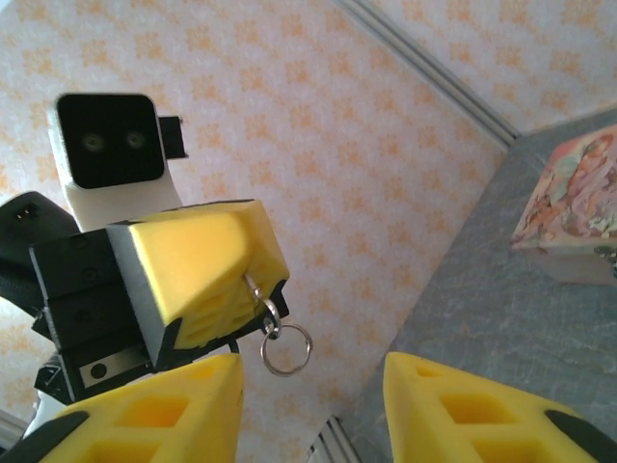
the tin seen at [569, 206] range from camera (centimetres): 43.8
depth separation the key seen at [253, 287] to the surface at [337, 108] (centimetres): 65.7
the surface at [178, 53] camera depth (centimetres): 71.7
